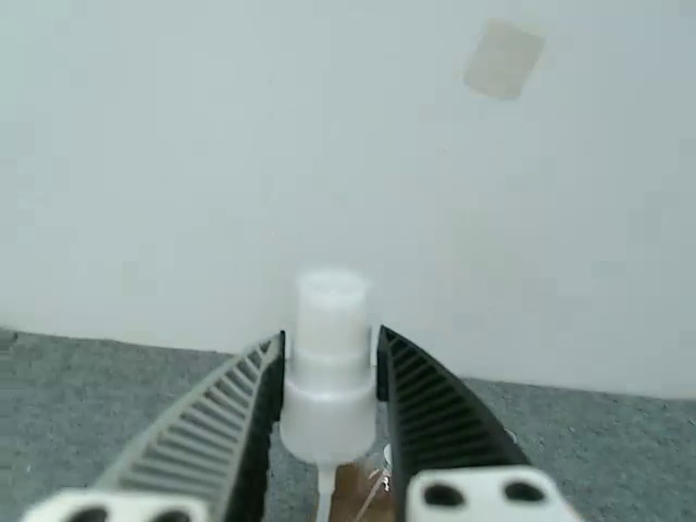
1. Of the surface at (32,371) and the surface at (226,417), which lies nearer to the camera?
the surface at (226,417)
